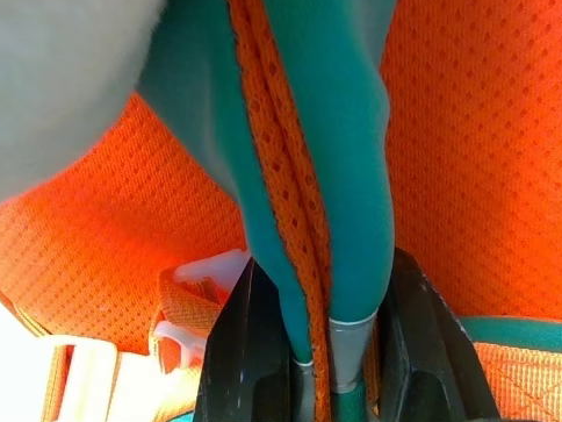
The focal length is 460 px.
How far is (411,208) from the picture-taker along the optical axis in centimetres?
12.0

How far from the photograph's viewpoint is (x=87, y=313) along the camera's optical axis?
0.491 feet

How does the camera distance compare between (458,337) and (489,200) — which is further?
(489,200)

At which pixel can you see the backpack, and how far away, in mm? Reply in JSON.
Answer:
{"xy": [530, 124], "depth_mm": 105}

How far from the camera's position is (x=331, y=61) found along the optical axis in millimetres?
65

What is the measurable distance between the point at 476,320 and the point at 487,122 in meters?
0.054

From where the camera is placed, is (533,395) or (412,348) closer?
(412,348)

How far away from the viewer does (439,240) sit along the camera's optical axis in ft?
0.398

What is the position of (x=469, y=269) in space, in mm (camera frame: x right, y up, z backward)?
(51, -16, -122)

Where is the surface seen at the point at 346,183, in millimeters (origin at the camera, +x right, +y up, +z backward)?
(10, 4, -73)

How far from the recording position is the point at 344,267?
0.080m

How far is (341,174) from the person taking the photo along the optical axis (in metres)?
0.072

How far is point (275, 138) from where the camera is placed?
69 millimetres

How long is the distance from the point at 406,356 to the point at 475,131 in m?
0.060

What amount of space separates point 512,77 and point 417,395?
7.3 centimetres

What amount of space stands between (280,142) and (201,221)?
6.4 cm

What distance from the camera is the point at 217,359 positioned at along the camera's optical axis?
0.258ft
